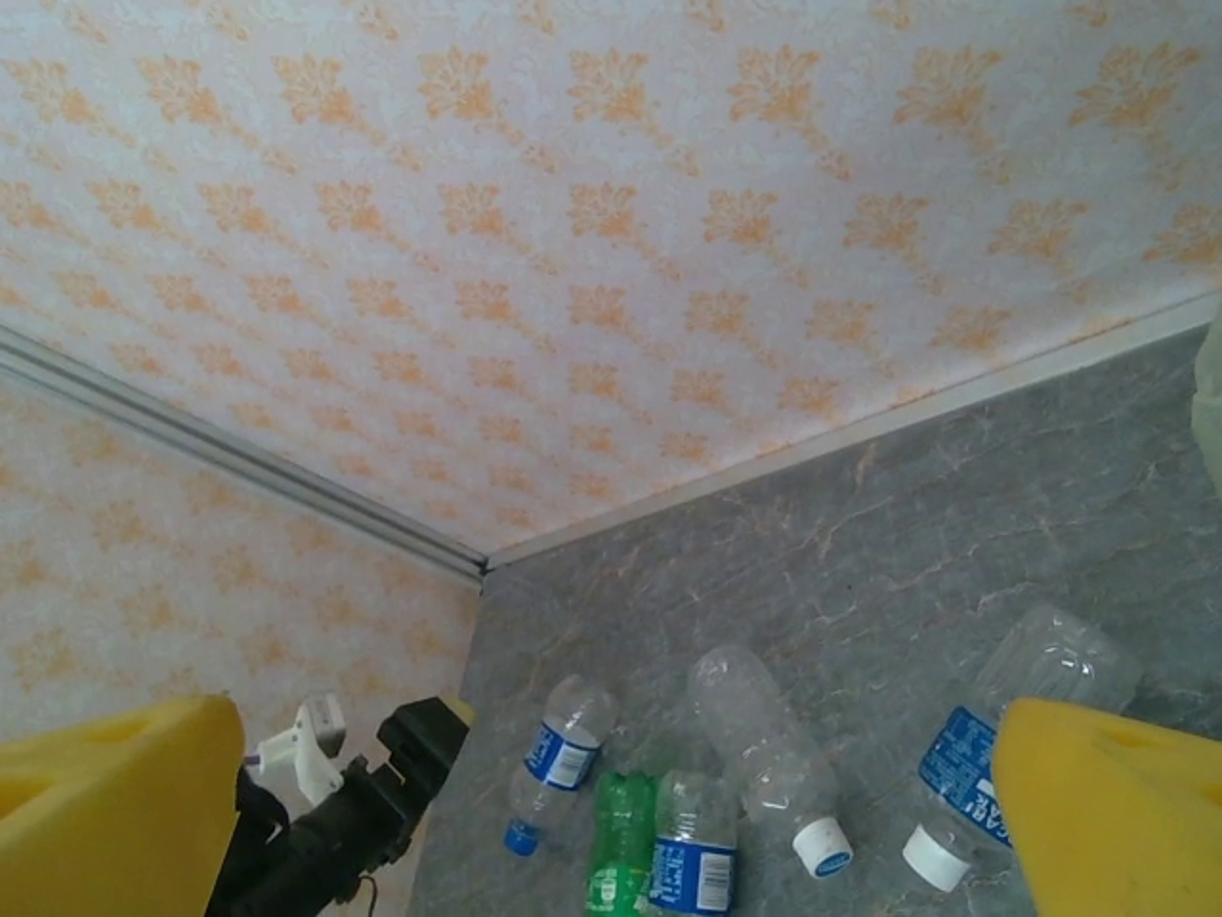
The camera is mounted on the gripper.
Q1. Please tell me the depth of the green bottle at (x=617, y=887) as seen from the camera. In cm, please. Leave out the unit.
A1. 52.6

Q2. Say how far the blue-capped bottle at (x=579, y=715) is from the green bottle at (x=617, y=887). In cm, please. Leave out the unit.
A2. 15.9

Q3. is the blue-capped bottle at (x=579, y=715) thinner than 3 cm across
A3. No

Q4. How much length does the blue-capped bottle at (x=579, y=715) have in cm? Leave out the unit.
A4. 15.9

